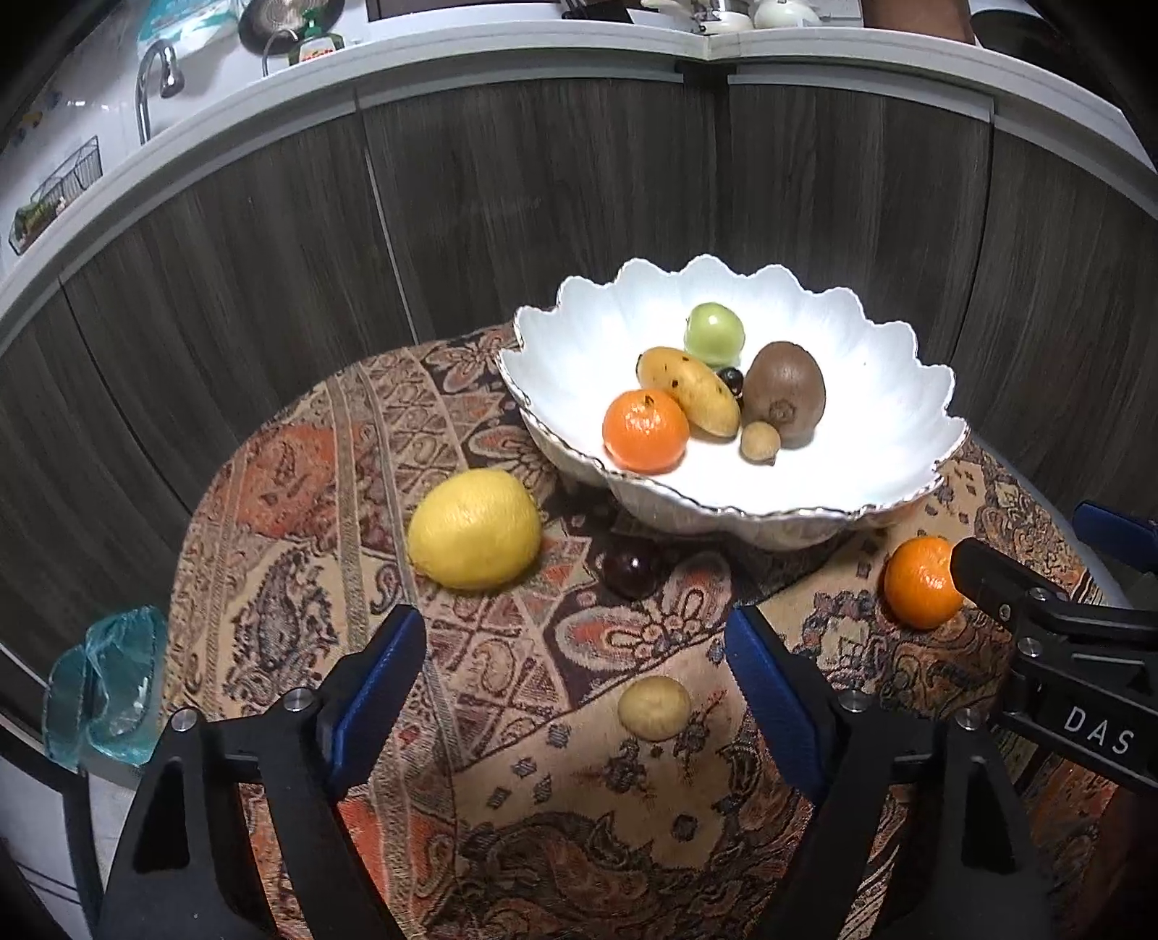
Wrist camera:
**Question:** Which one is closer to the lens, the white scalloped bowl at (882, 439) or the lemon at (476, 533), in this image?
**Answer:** the lemon

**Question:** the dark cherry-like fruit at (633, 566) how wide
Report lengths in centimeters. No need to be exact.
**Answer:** ~3 cm

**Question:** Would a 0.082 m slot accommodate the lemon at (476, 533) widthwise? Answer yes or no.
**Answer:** yes

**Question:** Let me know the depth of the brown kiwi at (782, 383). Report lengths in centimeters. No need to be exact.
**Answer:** ~23 cm

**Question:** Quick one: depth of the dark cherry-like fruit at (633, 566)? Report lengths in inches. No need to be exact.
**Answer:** ~8 in

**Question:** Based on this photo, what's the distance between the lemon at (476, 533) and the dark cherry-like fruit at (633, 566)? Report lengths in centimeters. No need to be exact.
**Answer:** ~7 cm

